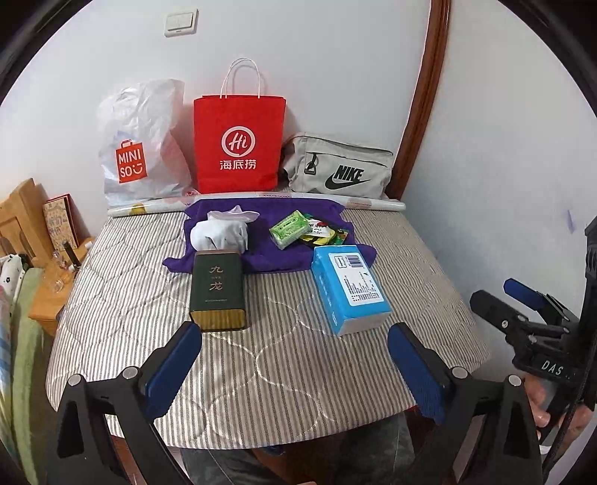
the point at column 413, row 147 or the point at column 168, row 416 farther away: the point at column 413, row 147
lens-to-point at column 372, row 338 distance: 362 mm
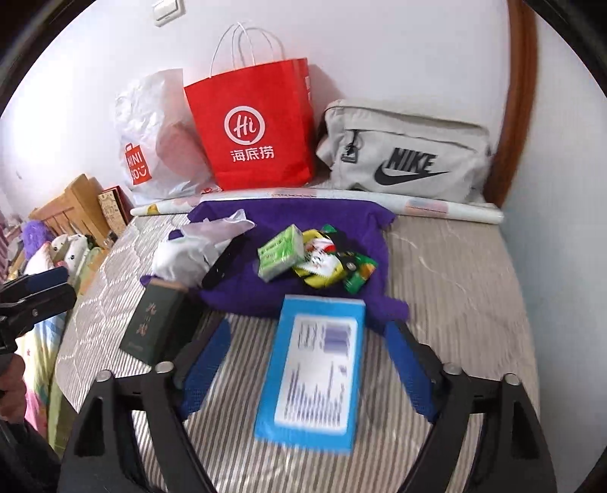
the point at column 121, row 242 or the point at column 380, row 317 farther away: the point at column 121, row 242
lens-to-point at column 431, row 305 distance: 293 mm
